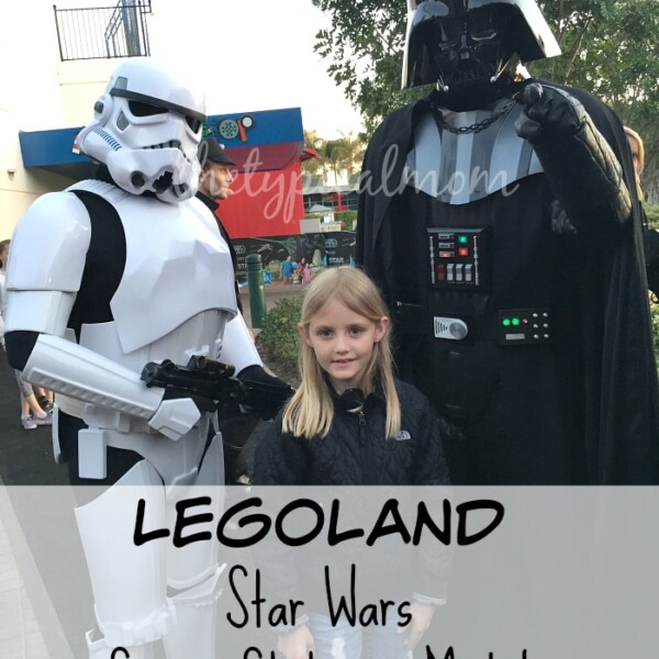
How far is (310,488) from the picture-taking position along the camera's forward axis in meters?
1.55

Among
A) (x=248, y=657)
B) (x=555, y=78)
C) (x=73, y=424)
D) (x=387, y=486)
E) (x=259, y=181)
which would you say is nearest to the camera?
(x=387, y=486)

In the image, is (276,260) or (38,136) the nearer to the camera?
(38,136)

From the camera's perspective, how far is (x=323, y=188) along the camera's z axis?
1412 inches

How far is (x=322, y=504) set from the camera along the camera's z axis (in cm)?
154

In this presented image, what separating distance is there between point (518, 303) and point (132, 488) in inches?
42.7

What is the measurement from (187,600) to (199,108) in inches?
52.8

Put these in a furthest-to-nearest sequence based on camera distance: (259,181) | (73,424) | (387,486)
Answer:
1. (259,181)
2. (73,424)
3. (387,486)

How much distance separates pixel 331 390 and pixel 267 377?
1.56 feet

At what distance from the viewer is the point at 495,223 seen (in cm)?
171

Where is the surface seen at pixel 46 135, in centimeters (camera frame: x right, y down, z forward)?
(-424, -290, 1009)

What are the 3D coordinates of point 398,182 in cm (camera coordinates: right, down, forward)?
(19, -41, 188)

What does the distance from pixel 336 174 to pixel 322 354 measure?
151 feet

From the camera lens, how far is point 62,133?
10.1 m

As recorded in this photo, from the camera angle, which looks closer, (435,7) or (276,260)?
(435,7)

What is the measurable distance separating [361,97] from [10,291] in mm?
4575

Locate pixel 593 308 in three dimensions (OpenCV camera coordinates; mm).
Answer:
(674, -55, 1717)

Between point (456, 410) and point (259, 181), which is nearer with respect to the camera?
point (456, 410)

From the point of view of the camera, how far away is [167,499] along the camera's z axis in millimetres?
1805

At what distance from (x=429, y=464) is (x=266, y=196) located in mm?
12853

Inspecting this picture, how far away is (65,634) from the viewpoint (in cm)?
259

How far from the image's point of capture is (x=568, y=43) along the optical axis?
5.33 meters

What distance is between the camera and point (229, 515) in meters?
1.86
